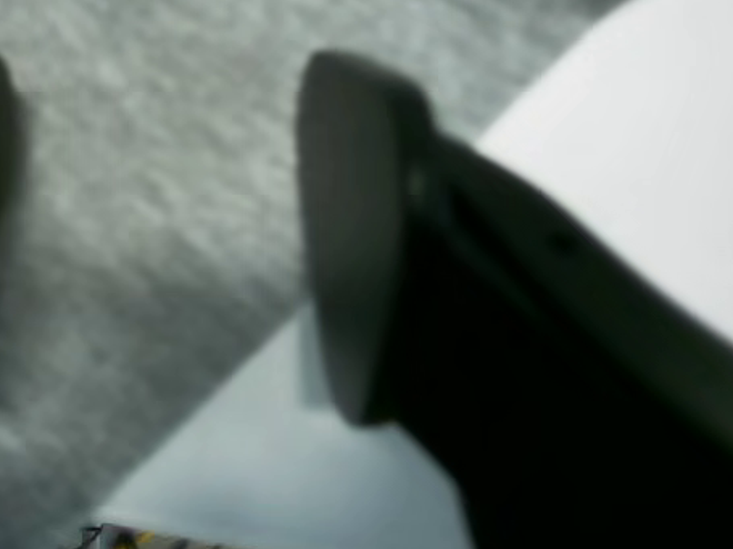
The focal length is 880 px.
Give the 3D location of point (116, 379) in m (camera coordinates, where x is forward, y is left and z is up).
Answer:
(0.123, 0.035, -0.015)

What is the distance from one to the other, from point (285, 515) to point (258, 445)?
0.010 m

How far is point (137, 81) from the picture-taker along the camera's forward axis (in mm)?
117

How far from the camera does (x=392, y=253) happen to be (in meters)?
0.085

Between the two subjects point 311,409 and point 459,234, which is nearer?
point 459,234

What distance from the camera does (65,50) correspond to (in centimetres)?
11.5

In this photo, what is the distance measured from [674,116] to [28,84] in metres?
0.083

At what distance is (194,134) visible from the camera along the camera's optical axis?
4.65 inches

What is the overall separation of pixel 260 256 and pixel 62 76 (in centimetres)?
3.7

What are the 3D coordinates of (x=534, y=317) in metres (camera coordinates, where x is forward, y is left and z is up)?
(0.076, -0.012, -0.003)

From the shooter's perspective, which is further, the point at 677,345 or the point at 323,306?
the point at 323,306

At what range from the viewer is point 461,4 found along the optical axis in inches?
4.60

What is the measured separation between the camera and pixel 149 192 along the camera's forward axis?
119 millimetres

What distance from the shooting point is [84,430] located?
0.124 m

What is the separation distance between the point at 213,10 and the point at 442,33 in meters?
0.030

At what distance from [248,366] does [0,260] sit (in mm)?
38

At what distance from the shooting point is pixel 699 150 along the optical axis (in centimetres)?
12.1

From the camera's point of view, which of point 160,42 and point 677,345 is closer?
point 677,345

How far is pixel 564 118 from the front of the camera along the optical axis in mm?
120

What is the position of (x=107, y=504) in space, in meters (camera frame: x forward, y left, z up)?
(0.128, 0.037, -0.034)

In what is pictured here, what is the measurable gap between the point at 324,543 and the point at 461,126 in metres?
0.060
